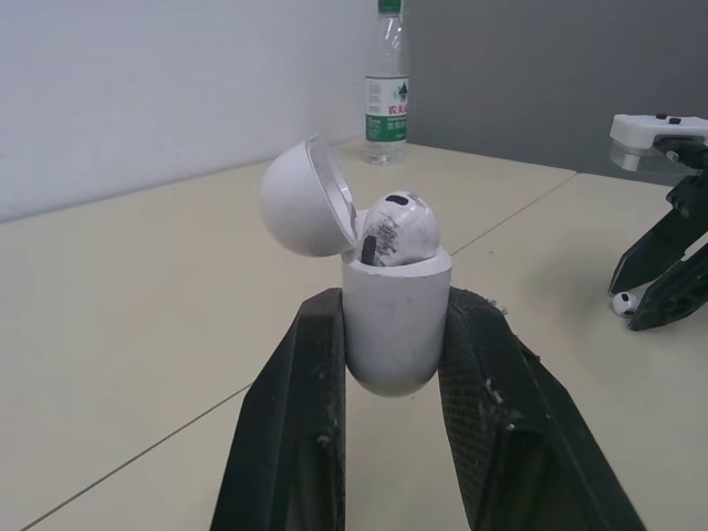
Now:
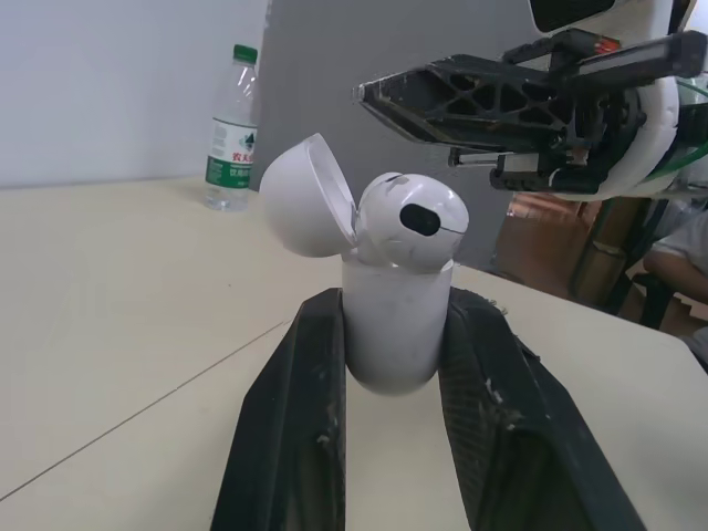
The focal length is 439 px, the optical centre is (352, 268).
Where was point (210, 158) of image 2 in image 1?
[368, 116]
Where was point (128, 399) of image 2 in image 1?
hidden
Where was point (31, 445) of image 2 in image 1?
[265, 351]
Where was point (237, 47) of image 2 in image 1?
[381, 1]
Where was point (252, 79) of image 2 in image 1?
[399, 29]
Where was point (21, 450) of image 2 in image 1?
[259, 354]
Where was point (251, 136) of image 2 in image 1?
[404, 86]
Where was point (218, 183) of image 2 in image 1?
[378, 139]
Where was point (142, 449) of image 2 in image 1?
hidden
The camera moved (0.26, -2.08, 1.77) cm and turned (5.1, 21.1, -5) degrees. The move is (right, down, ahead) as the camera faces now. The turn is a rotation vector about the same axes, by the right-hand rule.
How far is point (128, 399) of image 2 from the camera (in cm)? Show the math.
Same point in image 1: hidden, so can't triangulate
Depth by eye ≈ 25.3 cm
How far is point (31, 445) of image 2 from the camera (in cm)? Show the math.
Same point in image 1: (265, 351)
Lens distortion: small
Without the rotation = (265, 351) rotated by (-5.1, -21.1, 5) degrees = (59, 393)
Parallax in y = 393 - 445 = -52 px
Pixels from centre = 393 - 268 = 125 px
Depth = (focal length · move down - pixels from centre · move ahead) / parallax = (439 · (-2.08) - 125 · 1.77) / (-52) = (-913.12 - 221.25) / (-52) = -1134.37 / (-52) = 21.8 cm
